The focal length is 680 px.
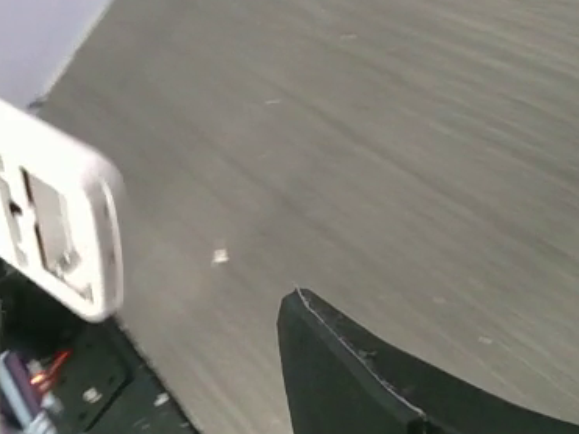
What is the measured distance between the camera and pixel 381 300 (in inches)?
17.36

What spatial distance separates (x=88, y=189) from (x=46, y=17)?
2.193 feet

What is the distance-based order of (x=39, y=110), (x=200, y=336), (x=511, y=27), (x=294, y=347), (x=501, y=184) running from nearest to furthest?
(x=294, y=347)
(x=501, y=184)
(x=511, y=27)
(x=200, y=336)
(x=39, y=110)

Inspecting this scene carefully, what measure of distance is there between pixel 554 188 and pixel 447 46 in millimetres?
123

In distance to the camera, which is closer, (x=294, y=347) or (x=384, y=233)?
(x=294, y=347)

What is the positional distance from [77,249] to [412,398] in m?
0.109

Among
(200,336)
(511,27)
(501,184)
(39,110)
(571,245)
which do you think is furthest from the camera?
(39,110)

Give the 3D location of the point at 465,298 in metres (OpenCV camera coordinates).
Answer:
(0.098, 0.047, 0.416)

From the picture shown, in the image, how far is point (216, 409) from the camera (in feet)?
1.552

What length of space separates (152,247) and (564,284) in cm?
30.2

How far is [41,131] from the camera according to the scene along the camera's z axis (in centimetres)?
16.1

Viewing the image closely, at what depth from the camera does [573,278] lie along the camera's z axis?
1.289ft

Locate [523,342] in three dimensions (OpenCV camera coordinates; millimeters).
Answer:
(122, 68, 394)

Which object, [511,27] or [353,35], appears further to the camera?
[353,35]

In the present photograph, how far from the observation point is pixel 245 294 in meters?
0.492

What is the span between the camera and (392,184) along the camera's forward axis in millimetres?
462

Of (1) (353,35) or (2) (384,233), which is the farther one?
(1) (353,35)

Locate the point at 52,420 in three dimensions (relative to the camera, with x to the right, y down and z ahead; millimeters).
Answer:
(-199, 172, 541)

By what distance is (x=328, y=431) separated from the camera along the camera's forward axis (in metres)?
0.111

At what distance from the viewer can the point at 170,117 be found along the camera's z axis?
58.8 centimetres

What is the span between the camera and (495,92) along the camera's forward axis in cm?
44.7

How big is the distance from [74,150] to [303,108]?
14.62 inches

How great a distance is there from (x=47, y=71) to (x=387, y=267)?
1.537 ft
